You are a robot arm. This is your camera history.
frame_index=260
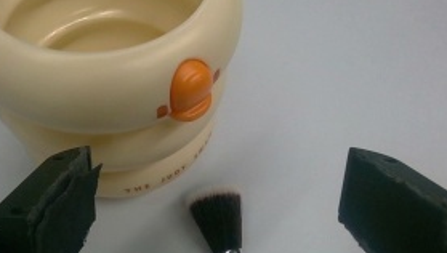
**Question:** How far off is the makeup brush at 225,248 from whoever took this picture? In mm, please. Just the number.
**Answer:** 162

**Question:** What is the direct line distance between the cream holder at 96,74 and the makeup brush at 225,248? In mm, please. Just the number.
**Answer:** 104

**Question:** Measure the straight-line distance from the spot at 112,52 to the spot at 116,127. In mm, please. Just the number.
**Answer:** 24

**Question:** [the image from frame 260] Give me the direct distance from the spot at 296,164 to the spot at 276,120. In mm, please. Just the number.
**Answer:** 30

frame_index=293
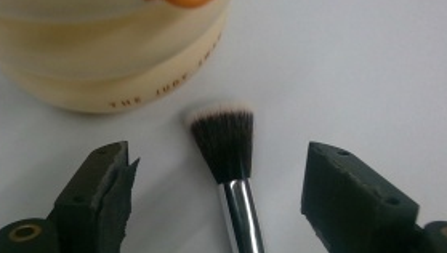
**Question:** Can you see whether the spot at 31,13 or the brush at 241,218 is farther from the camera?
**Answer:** brush at 241,218

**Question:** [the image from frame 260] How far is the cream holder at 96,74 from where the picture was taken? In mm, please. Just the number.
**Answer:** 96

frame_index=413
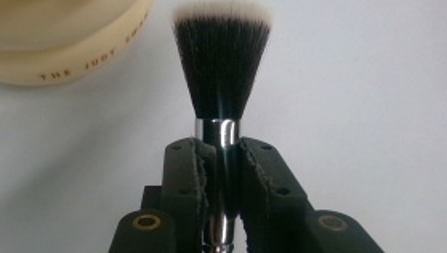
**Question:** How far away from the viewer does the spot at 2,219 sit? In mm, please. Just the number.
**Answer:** 132

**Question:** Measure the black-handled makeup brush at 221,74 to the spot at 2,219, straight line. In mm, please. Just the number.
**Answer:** 115

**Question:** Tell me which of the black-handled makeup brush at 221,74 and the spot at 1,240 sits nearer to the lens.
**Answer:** black-handled makeup brush at 221,74

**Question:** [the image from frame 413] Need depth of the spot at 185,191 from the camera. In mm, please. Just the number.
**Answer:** 74

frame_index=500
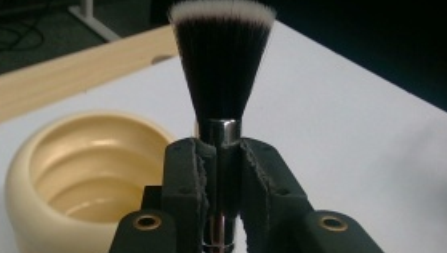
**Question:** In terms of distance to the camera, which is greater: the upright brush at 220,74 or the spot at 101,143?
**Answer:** spot at 101,143

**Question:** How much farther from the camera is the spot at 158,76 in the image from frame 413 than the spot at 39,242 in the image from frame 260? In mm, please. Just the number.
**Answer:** 107

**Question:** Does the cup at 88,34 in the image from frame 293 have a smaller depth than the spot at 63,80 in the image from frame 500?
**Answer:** Yes.

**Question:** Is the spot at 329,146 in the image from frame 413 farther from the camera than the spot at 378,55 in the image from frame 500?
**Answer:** No.

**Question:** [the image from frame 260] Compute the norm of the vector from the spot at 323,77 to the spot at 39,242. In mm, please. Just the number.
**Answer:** 213

